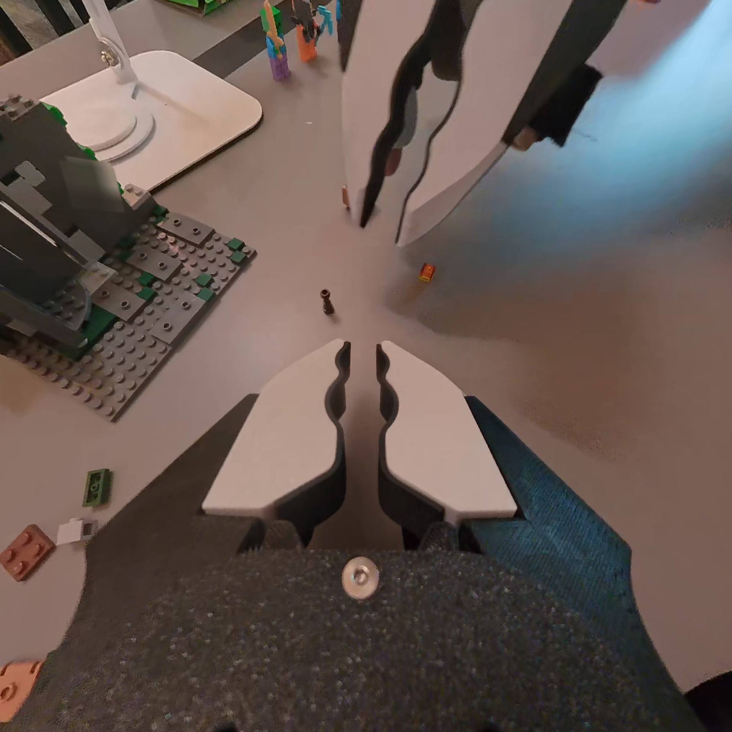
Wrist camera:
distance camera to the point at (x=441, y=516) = 6.4 cm
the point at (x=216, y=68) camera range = 29.0 cm
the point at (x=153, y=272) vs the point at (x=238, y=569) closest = the point at (x=238, y=569)
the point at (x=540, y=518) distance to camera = 6.2 cm
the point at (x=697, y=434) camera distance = 15.7 cm
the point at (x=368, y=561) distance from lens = 5.1 cm
